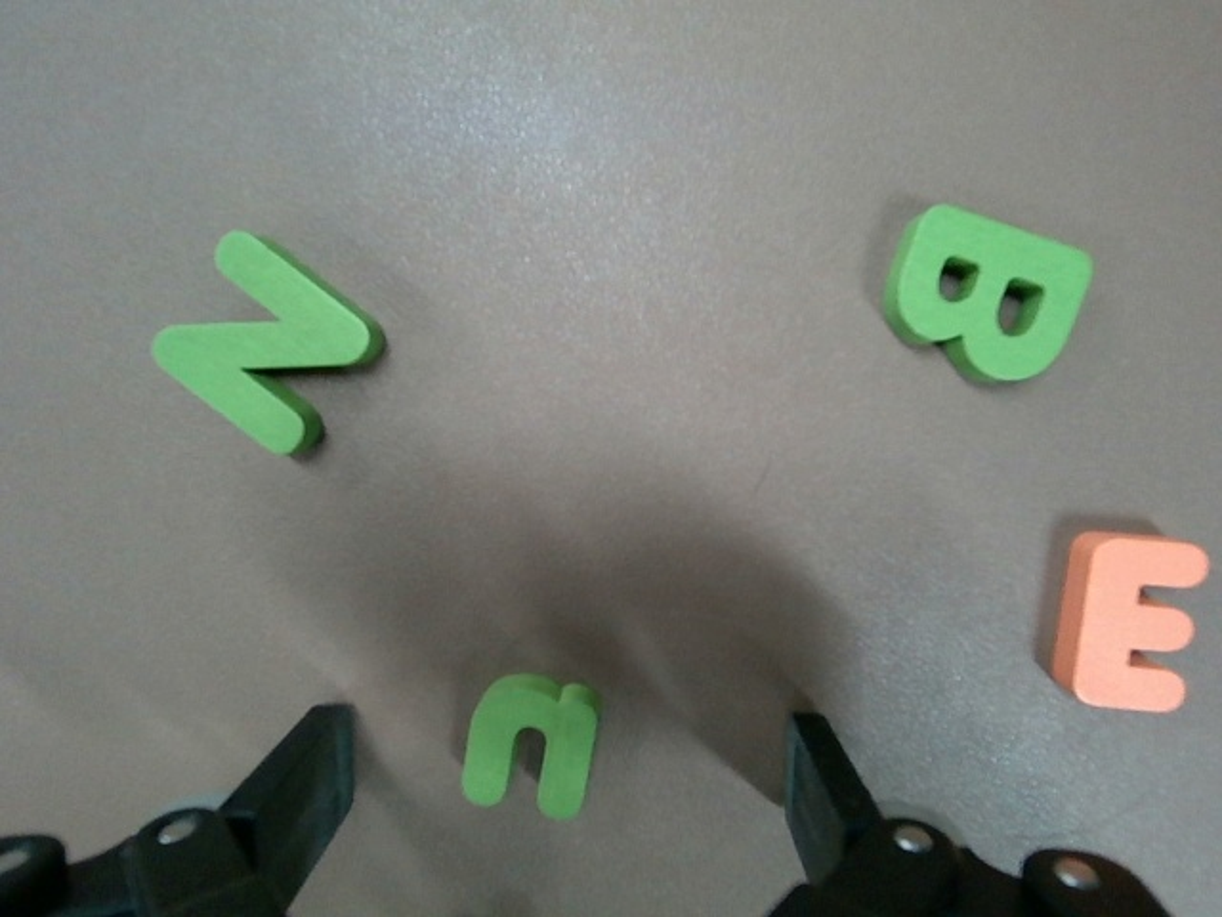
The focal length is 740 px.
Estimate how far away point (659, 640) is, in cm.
14.2
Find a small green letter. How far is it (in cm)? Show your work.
Location: (995, 258)
Endpoints: (891, 269), (1072, 329)
Span in the image = sqrt((1072 - 891)**2 + (329 - 269)**2) = 191 px
Actual span ~ 3.3 cm
Distance from the camera = focal length * actual span / span in the image = 740 * 3.3 / 191 = 12.8 cm
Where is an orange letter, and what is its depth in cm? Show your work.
Location: (1110, 621)
Endpoints: (1115, 705), (1143, 535)
Span in the image = sqrt((1143 - 1115)**2 + (705 - 535)**2) = 172 px
Actual span ~ 3.2 cm
Distance from the camera = focal length * actual span / span in the image = 740 * 3.2 / 172 = 13.8 cm
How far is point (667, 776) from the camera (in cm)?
14.5
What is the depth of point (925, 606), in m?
0.140
